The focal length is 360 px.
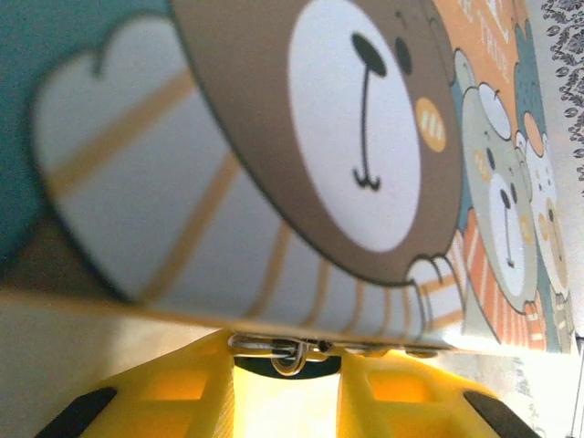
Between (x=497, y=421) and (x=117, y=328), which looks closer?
(x=497, y=421)

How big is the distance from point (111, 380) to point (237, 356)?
0.027 m

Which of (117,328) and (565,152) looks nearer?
(117,328)

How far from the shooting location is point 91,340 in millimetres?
81

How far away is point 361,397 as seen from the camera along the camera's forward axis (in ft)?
0.206

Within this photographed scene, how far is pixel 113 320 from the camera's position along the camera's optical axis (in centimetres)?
8.5

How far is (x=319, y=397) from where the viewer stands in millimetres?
129

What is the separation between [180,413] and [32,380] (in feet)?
0.119

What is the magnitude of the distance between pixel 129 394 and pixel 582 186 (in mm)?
650

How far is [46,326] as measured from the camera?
75mm

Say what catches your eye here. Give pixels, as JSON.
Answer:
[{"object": "patterned box", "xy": [366, 137]}]

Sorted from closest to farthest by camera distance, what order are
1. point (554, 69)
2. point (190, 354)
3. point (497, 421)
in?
point (497, 421) → point (190, 354) → point (554, 69)

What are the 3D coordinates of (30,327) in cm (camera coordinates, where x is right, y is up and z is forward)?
(-5.3, -2.2, 7.3)

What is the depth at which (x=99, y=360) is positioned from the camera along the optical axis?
0.267 ft

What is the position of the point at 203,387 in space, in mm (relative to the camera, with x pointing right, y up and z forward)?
(-17, -33, 72)

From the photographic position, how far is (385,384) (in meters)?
0.072

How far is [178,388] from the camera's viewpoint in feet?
0.239

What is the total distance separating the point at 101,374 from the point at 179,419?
3.4cm
